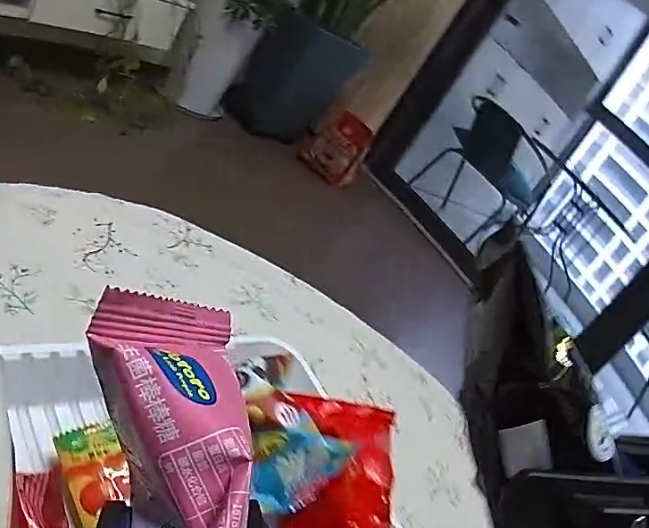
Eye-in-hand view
Distance of the spot at pixel (x=161, y=2) from the lens in m? 1.61 m
In this photo, does the spot at pixel (x=578, y=188) lie less than 6 m from the point the shot was taken from? yes
What's the depth of the spot at pixel (x=65, y=423) in this frame in m? 0.25 m
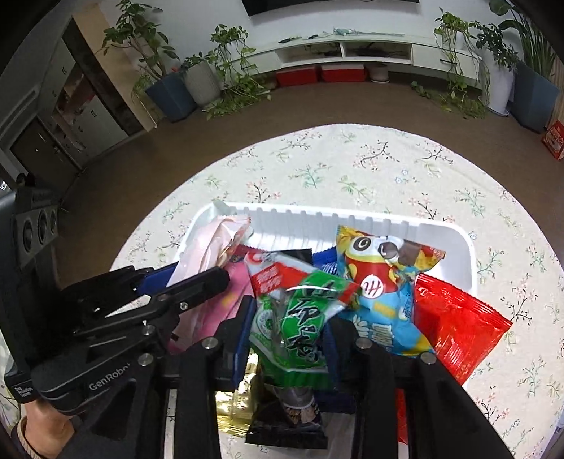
Distance of the spot at pixel (x=322, y=411) from the lens in m? 0.11 m
In this photo, does the spot at pixel (x=345, y=317) lie less than 0.046 m from the point the shot was taken from? no
What's the depth of the spot at pixel (x=434, y=310) in this frame in m? 0.09 m
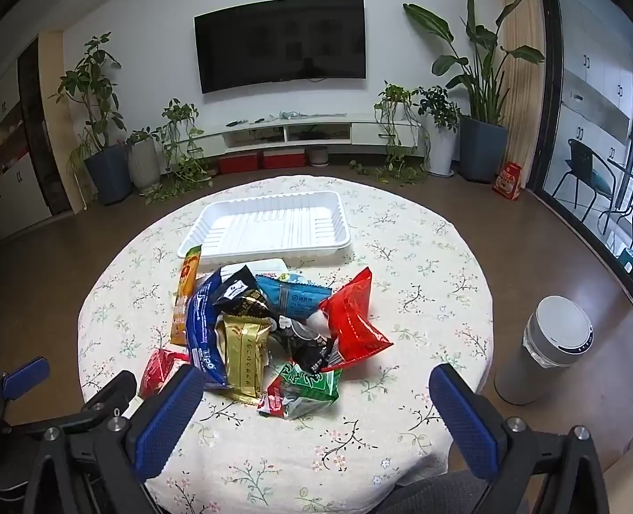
Distance of the spot at pixel (x=105, y=220) from the lens in m? 1.76 m
In this photo, does the spot at pixel (x=409, y=333) lie less than 0.6 m from the point the shot was taken from? yes
What's the depth of the spot at pixel (x=319, y=279) in this frame in m? 0.37 m
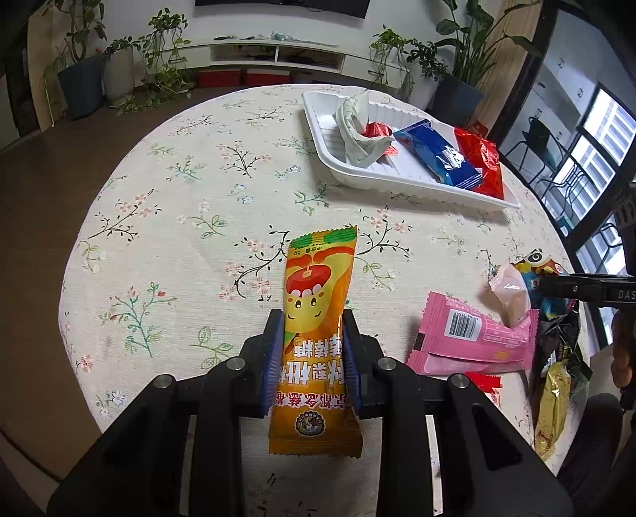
Distance of the spot at pixel (x=378, y=209) from the lens in m? 0.20 m
In this photo, does the spot at pixel (x=189, y=137) lie less than 0.3 m from the point the shot was taken from? yes
What's the depth of the spot at pixel (x=313, y=87) in this frame in m? 0.39 m
